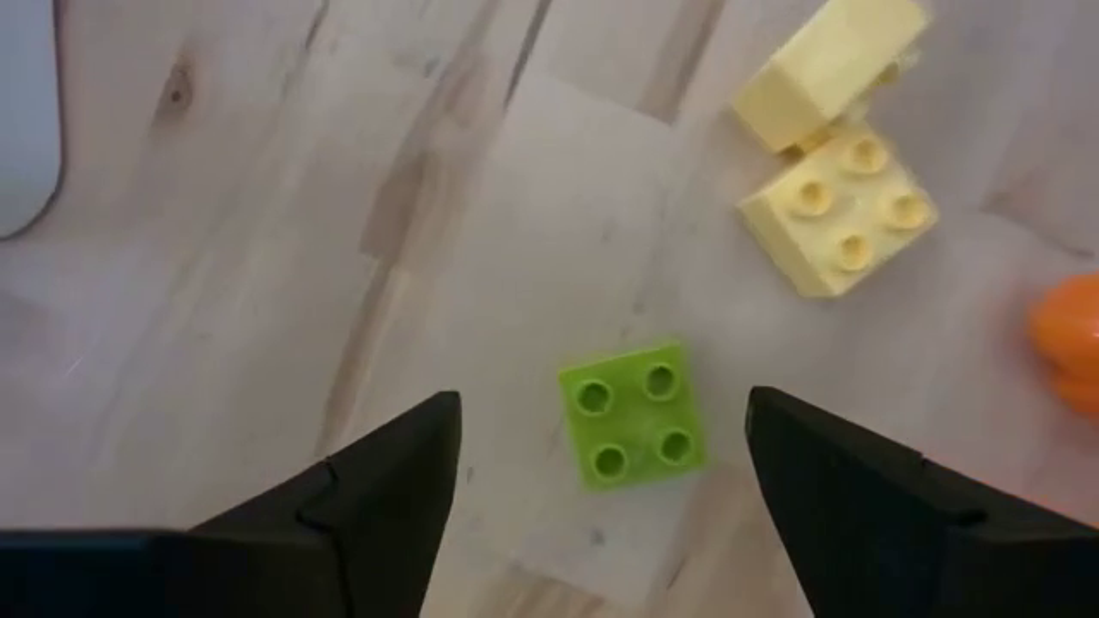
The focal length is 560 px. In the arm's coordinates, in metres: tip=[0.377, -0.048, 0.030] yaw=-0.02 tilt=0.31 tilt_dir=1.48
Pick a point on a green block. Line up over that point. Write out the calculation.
Green block: pixel (634, 414)
Spot straight below the gripper: (595, 392)
Gap right in the image: about 0.009 m
Gap up in the image: about -0.006 m
Image right, in the arm's axes = (cos(yaw), sin(yaw)) = (cos(-0.02), sin(-0.02)) = (1.000, -0.020)
Image up, in the arm's axes = (-sin(yaw), cos(yaw)) = (0.020, 1.000)
Move = gap right * image right + gap up * image up = 0.009 * (1.000, -0.020) + (-0.006) * (0.020, 1.000) = (0.009, -0.006) m
New position = tip + move = (0.377, -0.048) + (0.009, -0.006) = (0.386, -0.054) m
Distance to move = sqrt(0.009^2 + (-0.006)^2) = 0.011 m
Lined up before moving (within 0.02 m)? 0.011 < 0.02, so yes
